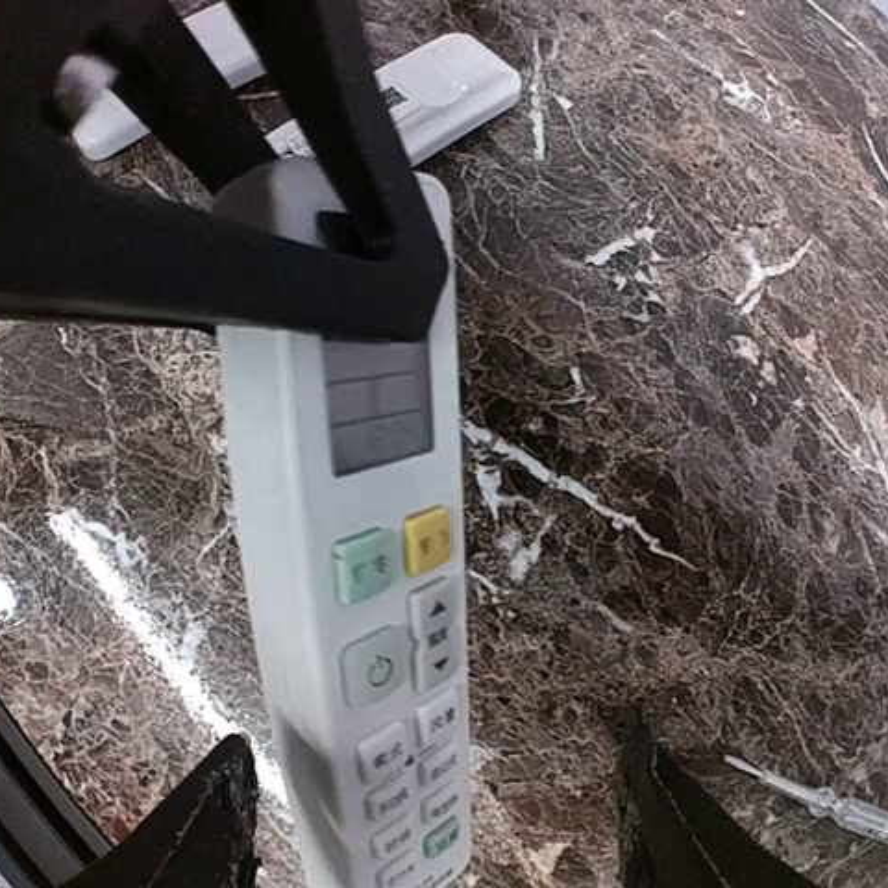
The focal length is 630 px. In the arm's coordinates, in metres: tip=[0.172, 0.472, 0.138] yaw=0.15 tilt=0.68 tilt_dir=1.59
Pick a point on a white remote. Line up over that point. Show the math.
White remote: at (345, 452)
Going straight down, the gripper lands at: (427, 748)
Gap right in the picture ≈ -0.015 m
Gap up in the picture ≈ 0.049 m
Picture right, in the arm's axes = (cos(yaw), sin(yaw)) = (cos(0.15), sin(0.15)) = (0.989, 0.149)
Picture up, in the arm's axes = (-sin(yaw), cos(yaw)) = (-0.149, 0.989)
Move = gap right × picture right + gap up × picture up = -0.015 × (0.989, 0.149) + 0.049 × (-0.149, 0.989) = (-0.022, 0.046) m
Goal = tip + move = (0.172, 0.472) + (-0.022, 0.046) = (0.150, 0.518) m
Distance to move = √((-0.022)² + 0.046²) = 0.051 m
Lined up to begin with (within 0.02 m)? 0.051 ≥ 0.02, so no
